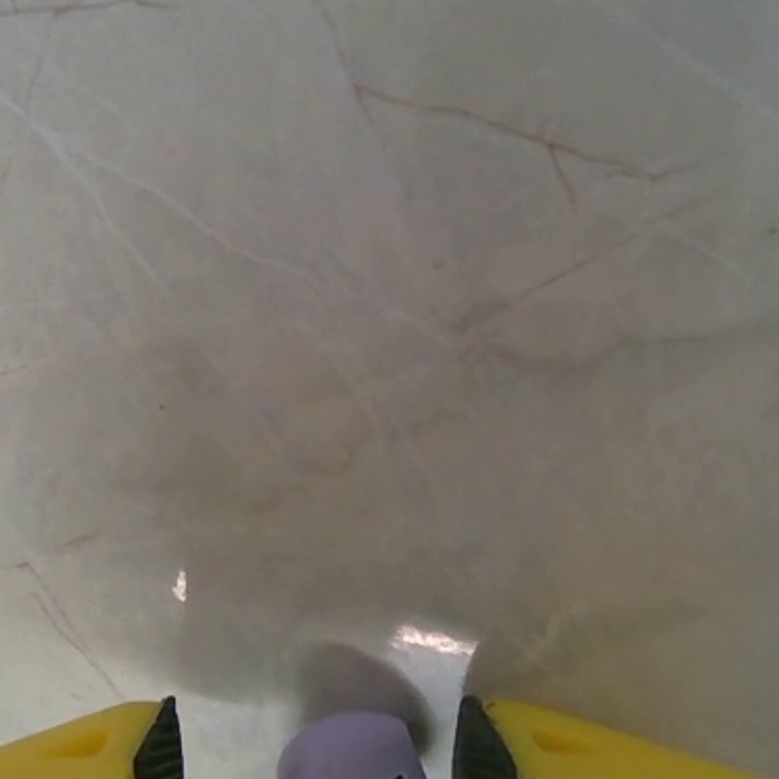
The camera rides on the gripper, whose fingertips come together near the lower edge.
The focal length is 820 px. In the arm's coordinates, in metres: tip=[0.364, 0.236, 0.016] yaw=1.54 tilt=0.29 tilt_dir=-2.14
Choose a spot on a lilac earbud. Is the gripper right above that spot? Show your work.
Lilac earbud: pixel (349, 773)
Where the gripper would land: (318, 742)
Offset right in the image ≈ 0.004 m
Offset up in the image ≈ 0.000 m
Image right, in the arm's axes = (cos(yaw), sin(yaw)) = (cos(1.54), sin(1.54)) = (0.031, 1.000)
Image up, in the arm's axes = (-sin(yaw), cos(yaw)) = (-1.000, 0.031)
Move = offset right * image right + offset up * image up = 0.004 * (0.031, 1.000) + 0.000 * (-1.000, 0.031) = (0.000, 0.004) m
New position = tip + move = (0.364, 0.236) + (0.000, 0.004) = (0.364, 0.240) m
Length of the move = sqrt(0.000^2 + 0.004^2) = 0.004 m
Lined up (within 0.02 m)? 0.004 < 0.02, so yes
